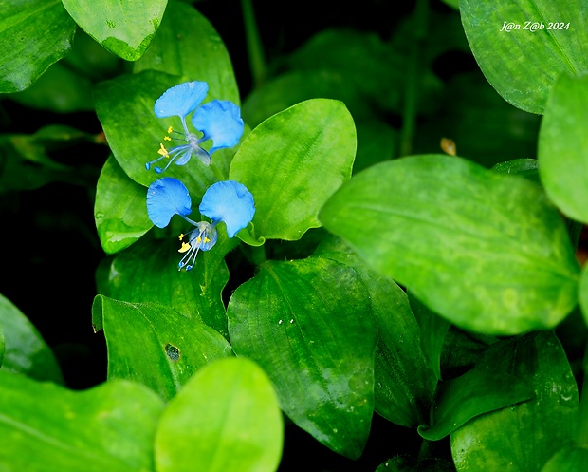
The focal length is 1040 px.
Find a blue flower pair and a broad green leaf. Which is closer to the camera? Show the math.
Blue flower pair: at (211, 206), depth ≈ 23.8 cm
Broad green leaf: at (462, 240), depth ≈ 20.4 cm
Depths: 20.4 < 23.8
Answer: broad green leaf
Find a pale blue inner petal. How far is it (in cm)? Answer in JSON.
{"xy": [229, 205], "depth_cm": 23.7}
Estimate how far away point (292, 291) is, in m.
0.246
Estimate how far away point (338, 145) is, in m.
0.250
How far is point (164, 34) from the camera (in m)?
0.290
